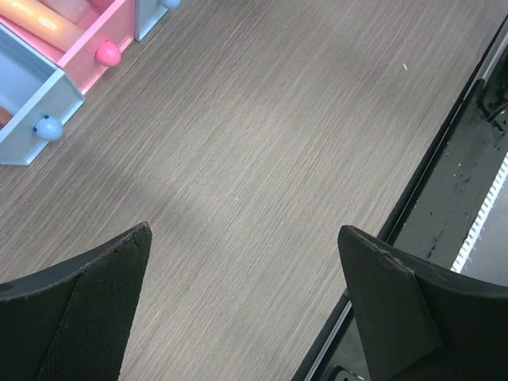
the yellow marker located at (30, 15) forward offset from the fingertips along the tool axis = 0.178 meters
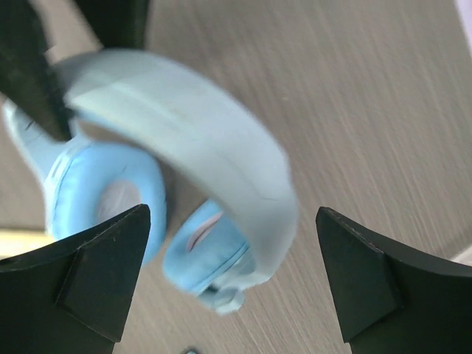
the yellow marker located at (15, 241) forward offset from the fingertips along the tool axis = 0.038 meters
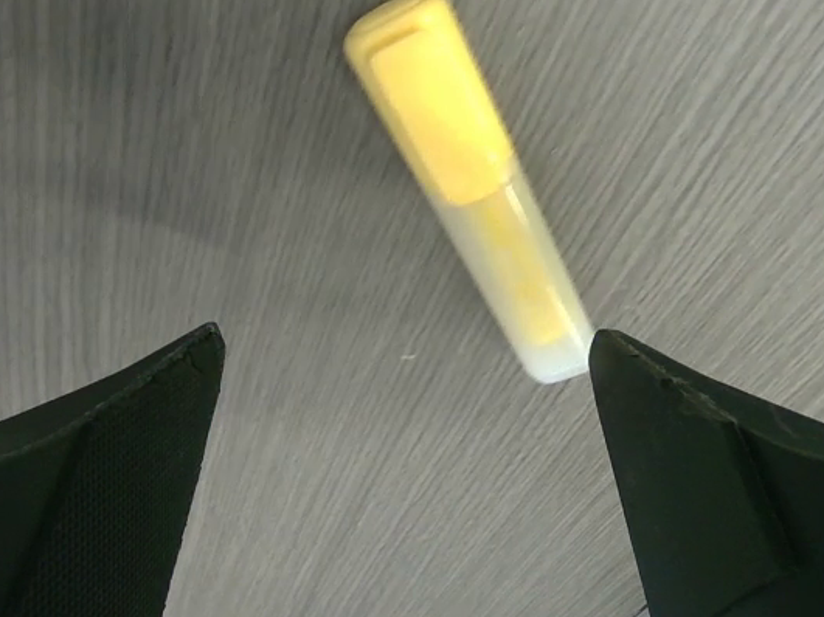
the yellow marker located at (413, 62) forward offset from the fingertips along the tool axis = 0.028 meters
